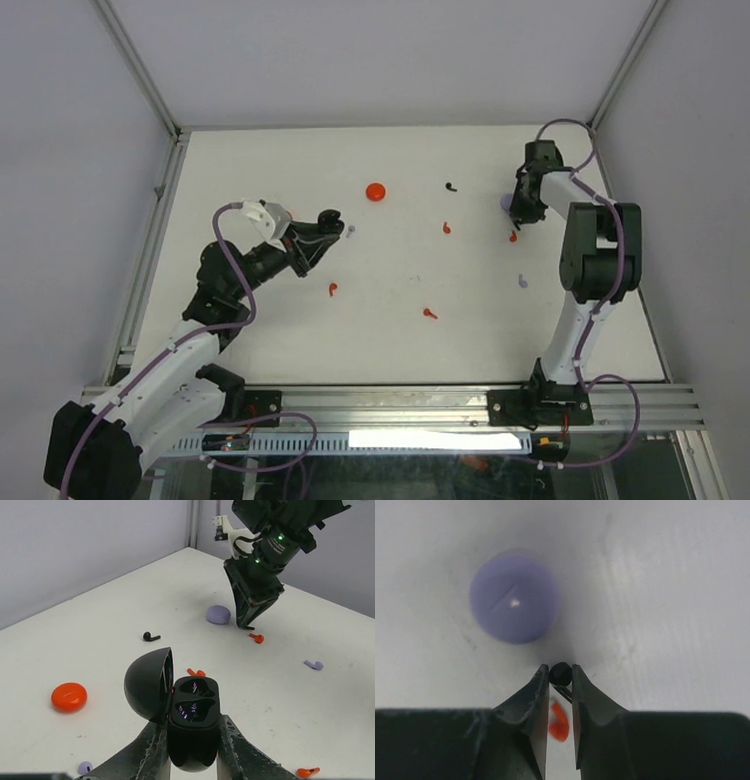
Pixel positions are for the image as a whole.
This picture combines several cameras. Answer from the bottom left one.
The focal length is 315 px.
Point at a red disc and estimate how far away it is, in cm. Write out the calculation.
Pixel: (68, 697)
Edges: (50, 697), (87, 697)
Size in the image = 87 − 50 = 37 px
True size ≈ 5.0 cm
Depth = focal length × true size ÷ size in the image = 315 × 5.0 ÷ 37 = 42.6 cm
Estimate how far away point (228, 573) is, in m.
0.557
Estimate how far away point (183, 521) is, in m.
0.855
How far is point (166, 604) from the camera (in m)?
0.667
